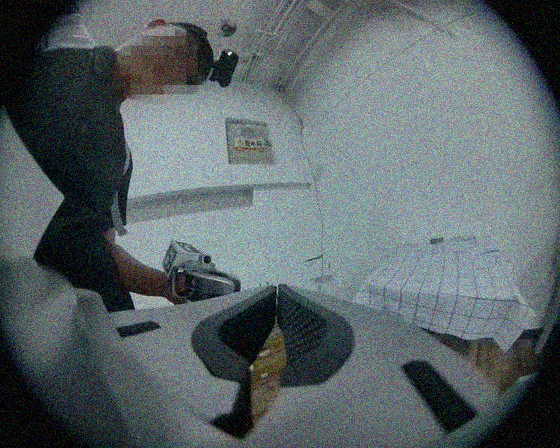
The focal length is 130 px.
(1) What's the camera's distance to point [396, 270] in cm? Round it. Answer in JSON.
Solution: {"result_cm": 49}
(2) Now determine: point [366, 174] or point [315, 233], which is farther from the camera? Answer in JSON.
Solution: {"result": "point [315, 233]"}
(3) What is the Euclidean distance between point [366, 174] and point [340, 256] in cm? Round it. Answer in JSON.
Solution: {"result_cm": 86}
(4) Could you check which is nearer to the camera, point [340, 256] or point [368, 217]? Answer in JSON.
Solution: {"result": "point [368, 217]"}
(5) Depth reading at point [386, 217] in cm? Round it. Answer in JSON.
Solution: {"result_cm": 90}
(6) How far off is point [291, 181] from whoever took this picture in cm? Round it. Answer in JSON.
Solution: {"result_cm": 139}
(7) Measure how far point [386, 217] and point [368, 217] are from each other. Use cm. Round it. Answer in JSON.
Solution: {"result_cm": 16}
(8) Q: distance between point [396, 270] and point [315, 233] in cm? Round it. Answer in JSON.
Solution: {"result_cm": 100}
